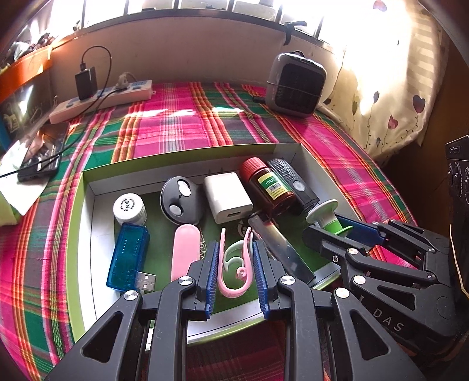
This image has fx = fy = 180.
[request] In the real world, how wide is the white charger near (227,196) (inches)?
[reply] 1.3 inches
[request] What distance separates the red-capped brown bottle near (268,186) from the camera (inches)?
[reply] 5.9 inches
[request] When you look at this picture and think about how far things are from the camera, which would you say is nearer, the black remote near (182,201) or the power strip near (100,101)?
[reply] The black remote
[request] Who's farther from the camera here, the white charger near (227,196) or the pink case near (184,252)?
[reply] The white charger
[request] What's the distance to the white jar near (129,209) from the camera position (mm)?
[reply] 124 millimetres
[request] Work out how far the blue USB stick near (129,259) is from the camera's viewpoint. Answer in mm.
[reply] 105 millimetres
